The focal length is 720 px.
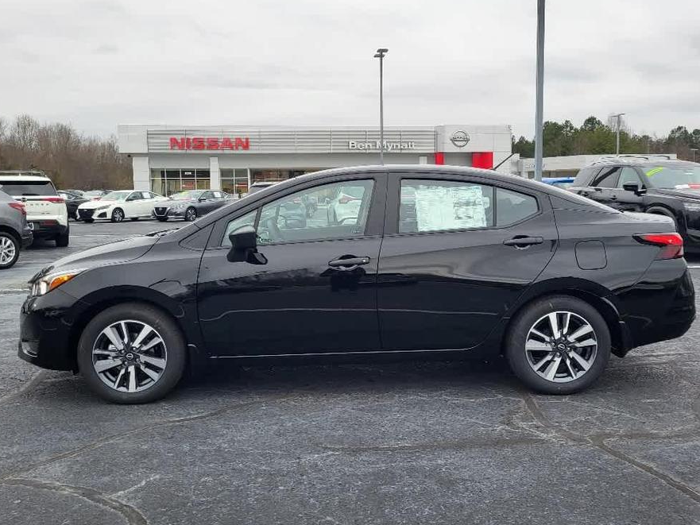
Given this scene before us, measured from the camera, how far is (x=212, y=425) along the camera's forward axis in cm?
418

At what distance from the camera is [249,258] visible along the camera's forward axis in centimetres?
453

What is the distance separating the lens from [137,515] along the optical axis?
9.94ft

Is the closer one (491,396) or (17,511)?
(17,511)

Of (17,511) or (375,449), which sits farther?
(375,449)

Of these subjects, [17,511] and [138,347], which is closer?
[17,511]

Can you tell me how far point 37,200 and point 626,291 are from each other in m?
14.3

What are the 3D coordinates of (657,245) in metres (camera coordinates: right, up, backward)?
(2.02, 0.11, -4.73)

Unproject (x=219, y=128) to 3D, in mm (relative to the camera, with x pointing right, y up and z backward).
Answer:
(-9565, 9856, -52666)

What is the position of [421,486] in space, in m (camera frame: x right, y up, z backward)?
(0.33, -1.03, -3.29)

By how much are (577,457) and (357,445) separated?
112cm

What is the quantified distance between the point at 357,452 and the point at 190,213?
29868 mm

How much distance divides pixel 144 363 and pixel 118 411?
33 cm

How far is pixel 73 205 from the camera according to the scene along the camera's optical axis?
35.4 meters

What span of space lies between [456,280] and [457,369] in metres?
1.08

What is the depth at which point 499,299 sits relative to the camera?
4.60m

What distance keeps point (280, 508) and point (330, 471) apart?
45 centimetres

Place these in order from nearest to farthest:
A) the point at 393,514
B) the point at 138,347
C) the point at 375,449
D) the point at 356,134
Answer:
1. the point at 393,514
2. the point at 375,449
3. the point at 138,347
4. the point at 356,134

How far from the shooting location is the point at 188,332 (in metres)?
4.52

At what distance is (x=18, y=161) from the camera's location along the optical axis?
243 feet

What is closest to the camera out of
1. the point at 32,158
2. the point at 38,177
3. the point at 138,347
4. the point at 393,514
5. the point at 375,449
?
the point at 393,514

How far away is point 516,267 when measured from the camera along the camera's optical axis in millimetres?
4611

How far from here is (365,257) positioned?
455cm
